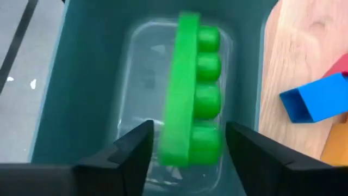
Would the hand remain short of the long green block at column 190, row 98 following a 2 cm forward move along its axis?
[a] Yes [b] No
[b] No
